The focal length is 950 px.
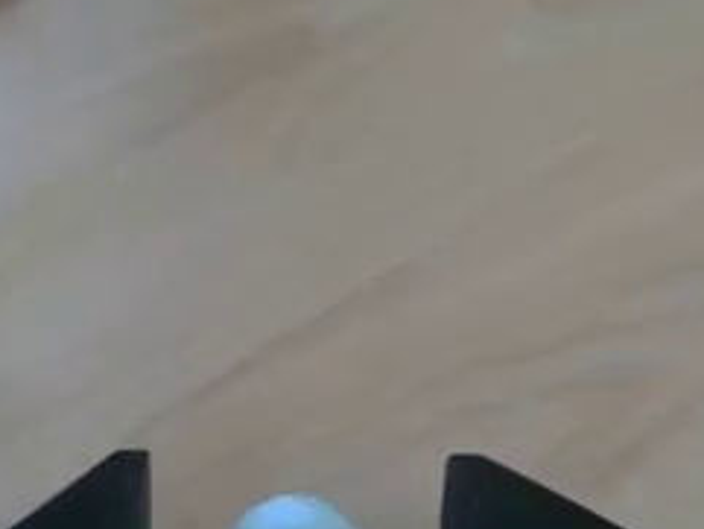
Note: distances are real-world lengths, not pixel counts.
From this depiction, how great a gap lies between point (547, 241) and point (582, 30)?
0.147 feet

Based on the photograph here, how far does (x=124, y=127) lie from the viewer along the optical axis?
0.175 metres

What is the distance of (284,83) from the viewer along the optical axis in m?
0.179

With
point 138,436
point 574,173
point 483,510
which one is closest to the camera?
point 483,510

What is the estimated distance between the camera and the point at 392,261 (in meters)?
0.161

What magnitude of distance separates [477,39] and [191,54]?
5.3 cm

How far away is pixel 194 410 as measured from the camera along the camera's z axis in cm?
14.8

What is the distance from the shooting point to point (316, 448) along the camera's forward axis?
0.476 feet

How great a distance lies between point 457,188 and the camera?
167mm

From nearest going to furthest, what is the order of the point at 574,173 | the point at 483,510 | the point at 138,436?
the point at 483,510 → the point at 138,436 → the point at 574,173

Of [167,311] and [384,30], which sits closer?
[167,311]

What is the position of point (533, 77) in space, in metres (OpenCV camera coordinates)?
(0.031, -0.033, 0.178)

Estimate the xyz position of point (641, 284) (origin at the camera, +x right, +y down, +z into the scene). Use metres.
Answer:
(0.045, 0.004, 0.158)

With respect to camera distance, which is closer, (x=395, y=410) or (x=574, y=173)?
(x=395, y=410)

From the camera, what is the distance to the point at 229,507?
140 mm

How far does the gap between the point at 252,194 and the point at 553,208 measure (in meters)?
0.051

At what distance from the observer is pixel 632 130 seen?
17.2 cm

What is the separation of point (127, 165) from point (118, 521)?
0.322 ft

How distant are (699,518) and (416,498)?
0.039 metres

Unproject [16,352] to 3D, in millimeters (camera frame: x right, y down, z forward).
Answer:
(-56, 15, 153)

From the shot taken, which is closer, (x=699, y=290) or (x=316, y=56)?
(x=699, y=290)

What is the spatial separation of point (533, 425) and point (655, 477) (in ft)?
0.060

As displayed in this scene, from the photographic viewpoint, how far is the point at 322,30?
0.185 metres
